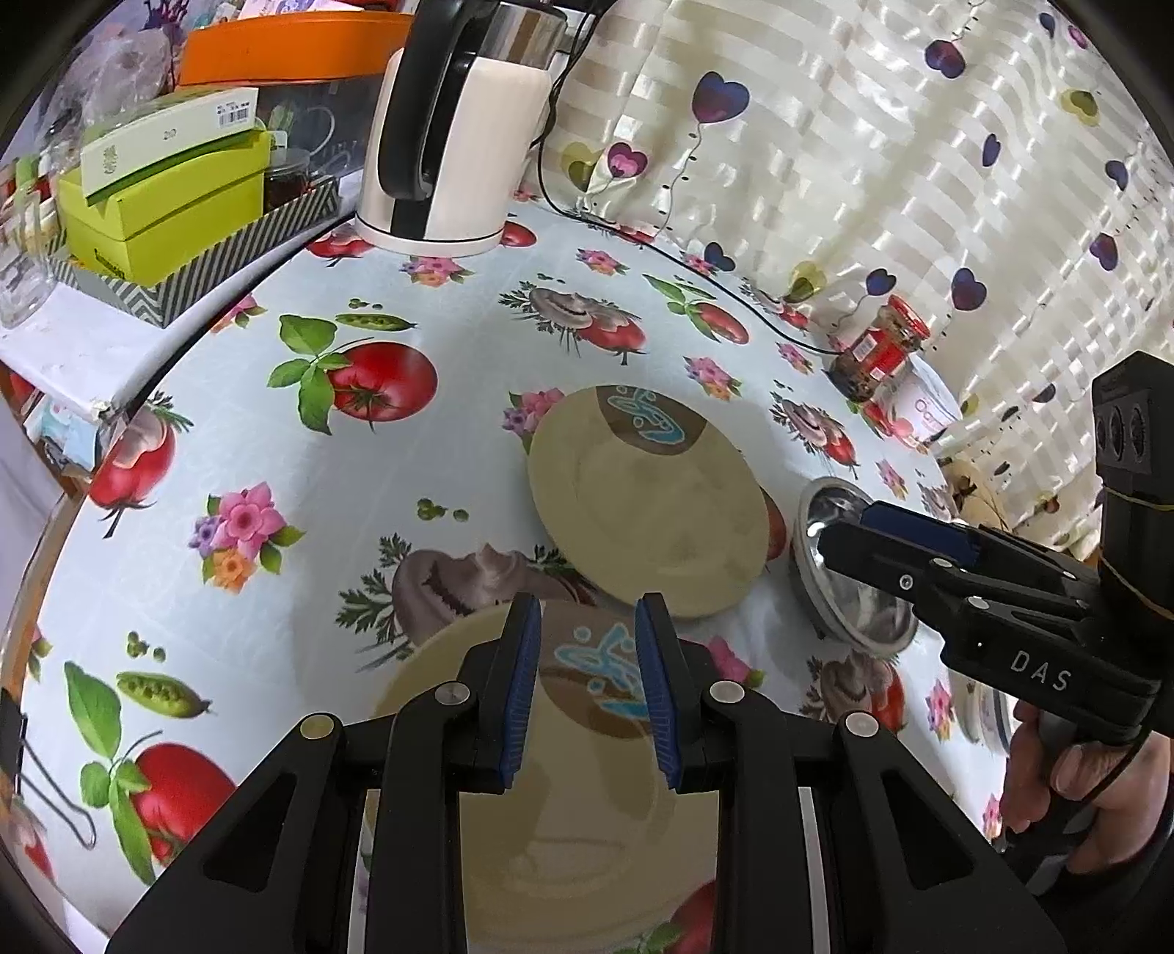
> As a diptych made by cutting this image in two, which panel omits the red-lidded jar, right or left?
left
> If the image is cropped to the columns between its left edge and the kettle's center, is the red-lidded jar's center inside the crop?
no
